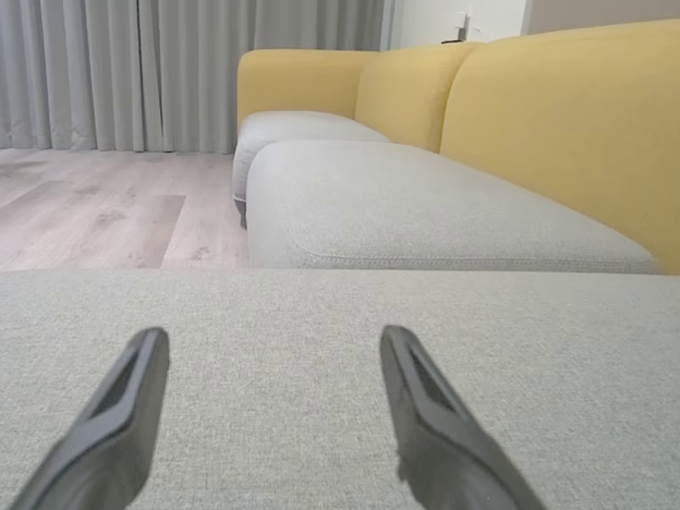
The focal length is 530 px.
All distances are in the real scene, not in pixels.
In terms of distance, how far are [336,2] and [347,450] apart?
3736 millimetres

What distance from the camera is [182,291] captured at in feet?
1.44

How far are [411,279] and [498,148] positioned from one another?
39.16 inches

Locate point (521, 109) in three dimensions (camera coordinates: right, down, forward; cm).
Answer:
(41.2, -33.2, 131.7)

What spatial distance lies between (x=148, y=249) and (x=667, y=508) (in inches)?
63.76

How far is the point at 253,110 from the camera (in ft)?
9.91

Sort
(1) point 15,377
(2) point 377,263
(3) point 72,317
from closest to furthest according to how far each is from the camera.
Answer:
1. (1) point 15,377
2. (3) point 72,317
3. (2) point 377,263

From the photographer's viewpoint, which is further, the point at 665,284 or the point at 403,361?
the point at 665,284

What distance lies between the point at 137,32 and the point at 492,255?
333.5 cm

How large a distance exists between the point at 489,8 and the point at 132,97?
7.656 feet

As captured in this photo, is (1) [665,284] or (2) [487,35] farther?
(2) [487,35]

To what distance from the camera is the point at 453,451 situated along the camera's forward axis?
0.255 ft

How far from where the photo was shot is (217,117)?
11.930 feet

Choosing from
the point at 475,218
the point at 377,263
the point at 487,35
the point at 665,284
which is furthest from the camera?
the point at 487,35

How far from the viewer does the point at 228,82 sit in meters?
3.58

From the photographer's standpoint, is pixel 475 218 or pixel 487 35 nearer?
pixel 475 218

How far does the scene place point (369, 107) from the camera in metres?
2.61

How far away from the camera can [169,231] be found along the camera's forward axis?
6.060 feet

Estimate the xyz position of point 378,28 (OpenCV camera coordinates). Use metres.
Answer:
(0.240, -1.477, 3.689)

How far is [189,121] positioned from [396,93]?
188.2 centimetres

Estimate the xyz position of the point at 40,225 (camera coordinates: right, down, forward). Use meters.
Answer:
(-1.093, -0.115, 1.846)

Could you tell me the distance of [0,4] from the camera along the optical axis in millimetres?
3150

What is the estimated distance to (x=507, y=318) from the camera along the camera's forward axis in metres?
0.42
